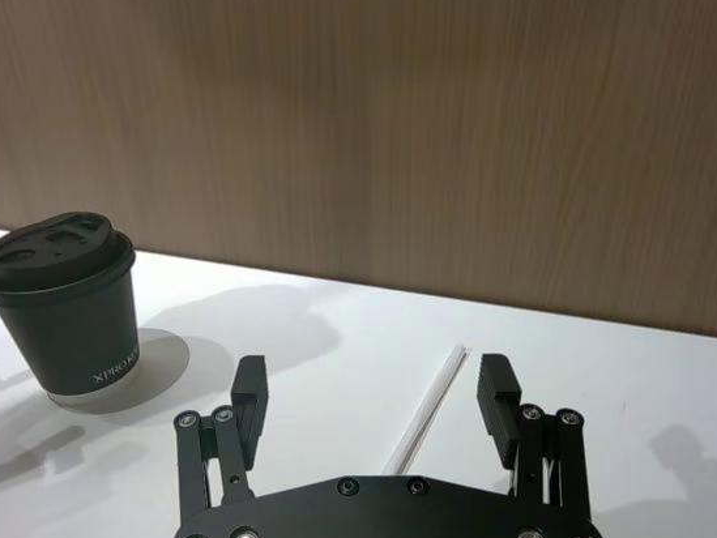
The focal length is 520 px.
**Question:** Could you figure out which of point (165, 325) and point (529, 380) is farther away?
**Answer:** Point (165, 325)

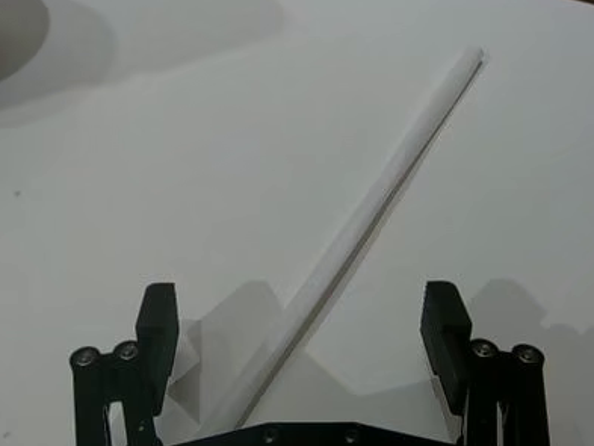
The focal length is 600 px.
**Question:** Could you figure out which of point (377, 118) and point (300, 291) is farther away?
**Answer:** Point (377, 118)

